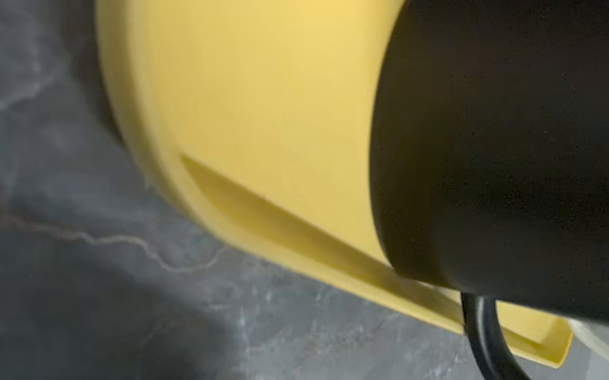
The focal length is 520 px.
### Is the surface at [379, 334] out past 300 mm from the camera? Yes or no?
No.

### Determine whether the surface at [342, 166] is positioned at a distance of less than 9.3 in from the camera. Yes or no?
Yes.

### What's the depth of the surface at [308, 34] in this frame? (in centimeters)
8.9 cm.

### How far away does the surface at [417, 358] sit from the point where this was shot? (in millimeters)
189 mm.

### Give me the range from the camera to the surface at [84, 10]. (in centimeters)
6.3 cm.

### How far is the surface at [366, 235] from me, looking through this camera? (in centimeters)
12.4 cm.

